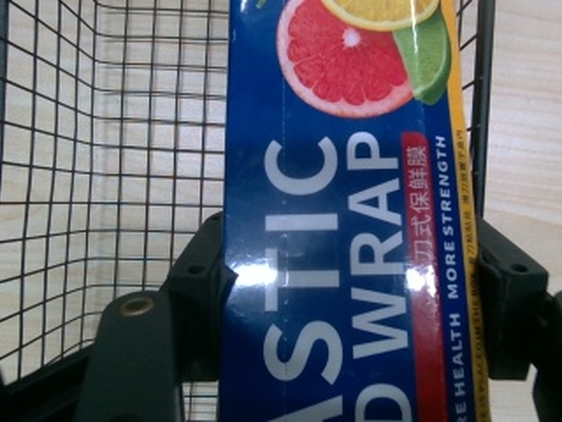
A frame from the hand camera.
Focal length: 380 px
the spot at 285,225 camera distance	7.6 centimetres
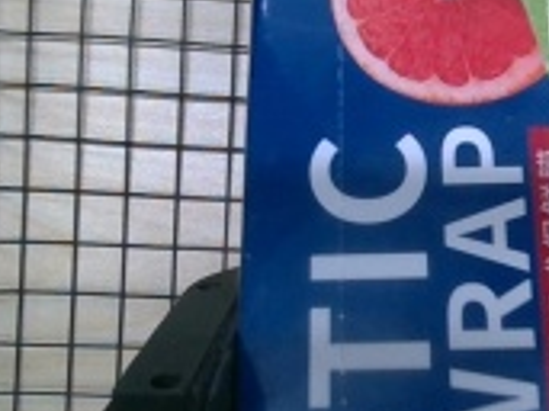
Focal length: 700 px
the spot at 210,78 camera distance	18.6 centimetres
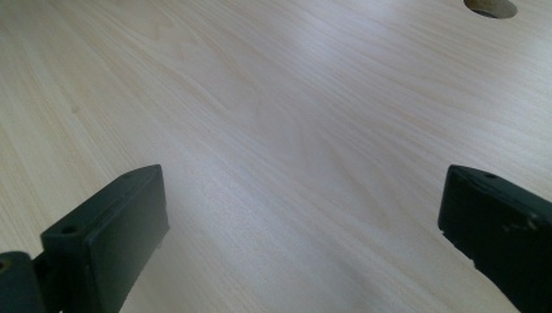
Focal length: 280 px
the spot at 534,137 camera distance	18.9 centimetres
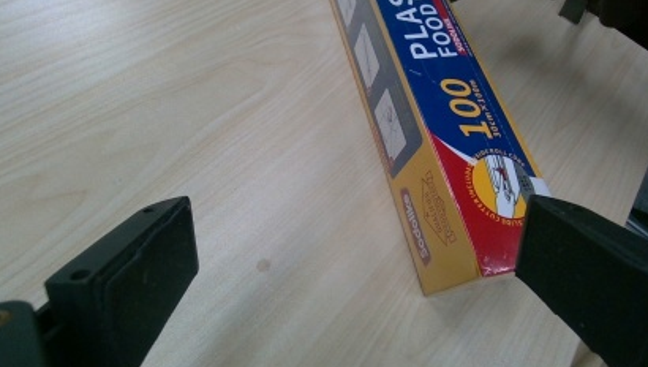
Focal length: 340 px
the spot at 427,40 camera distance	18.6 centimetres
